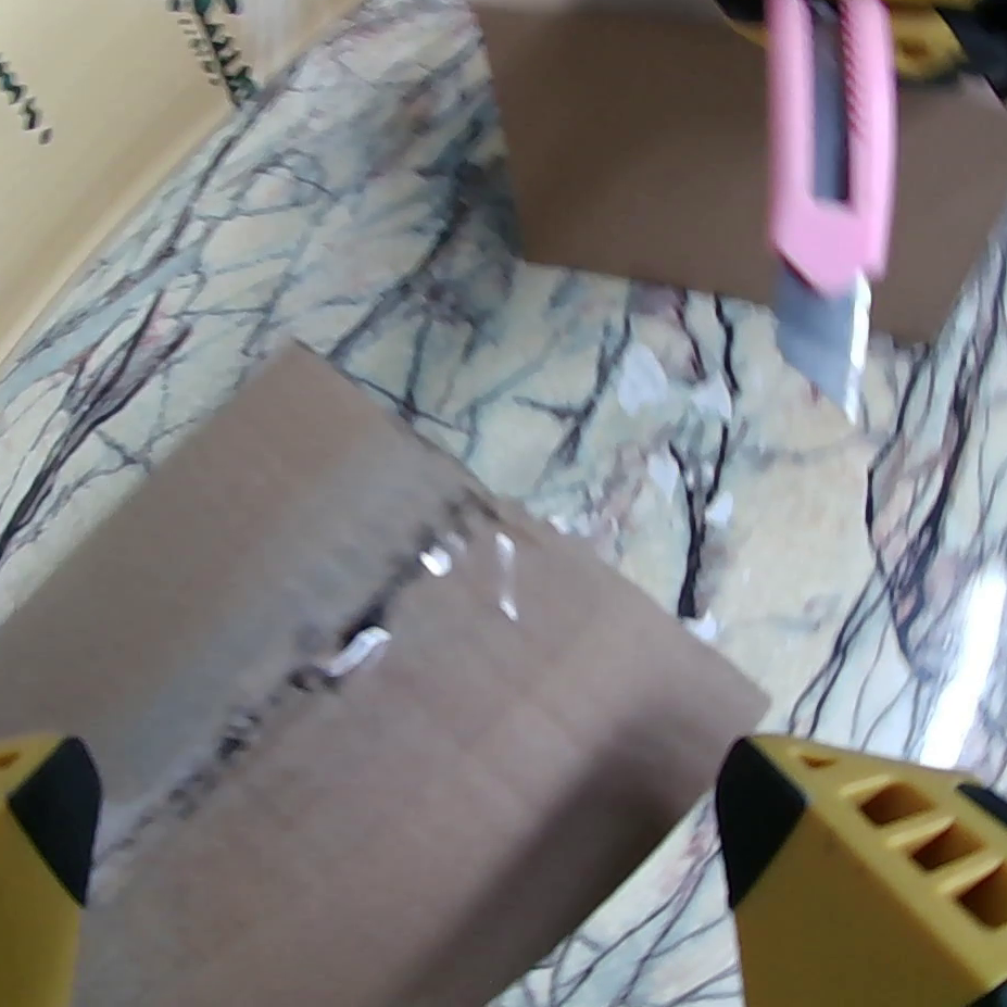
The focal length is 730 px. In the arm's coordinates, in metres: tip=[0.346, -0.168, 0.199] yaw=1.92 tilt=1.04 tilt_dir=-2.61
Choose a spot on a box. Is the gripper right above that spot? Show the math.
Box: at (398, 831)
Where the gripper would land: (414, 773)
Offset right in the picture: about -0.003 m
Offset up in the picture: about -0.011 m
Picture right, in the arm's axes = (cos(yaw), sin(yaw)) = (cos(1.92), sin(1.92)) = (-0.342, 0.940)
Picture up, in the arm's axes = (-sin(yaw), cos(yaw)) = (-0.940, -0.342)
Move = offset right * picture right + offset up * picture up = -0.003 * (-0.342, 0.940) + (-0.011) * (-0.940, -0.342) = (0.011, 0.001) m
New position = tip + move = (0.346, -0.168) + (0.011, 0.001) = (0.357, -0.167) m
Length of the move = sqrt(0.011^2 + 0.001^2) = 0.011 m
Lined up (within 0.02 m)? 0.011 < 0.02, so yes
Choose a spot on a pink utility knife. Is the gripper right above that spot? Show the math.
Pink utility knife: at (832, 77)
Where the gripper would land: (414, 773)
Offset right in the picture: about 0.105 m
Offset up in the picture: about 0.113 m
Picture right, in the arm's axes = (cos(yaw), sin(yaw)) = (cos(1.92), sin(1.92)) = (-0.342, 0.940)
Picture up, in the arm's axes = (-sin(yaw), cos(yaw)) = (-0.940, -0.342)
Move = offset right * picture right + offset up * picture up = 0.105 * (-0.342, 0.940) + 0.113 * (-0.940, -0.342) = (-0.142, 0.060) m
New position = tip + move = (0.346, -0.168) + (-0.142, 0.060) = (0.204, -0.108) m
Length of the move = sqrt((-0.142)^2 + 0.060^2) = 0.154 m
Lined up (within 0.02 m)? 0.154 >= 0.02, so no
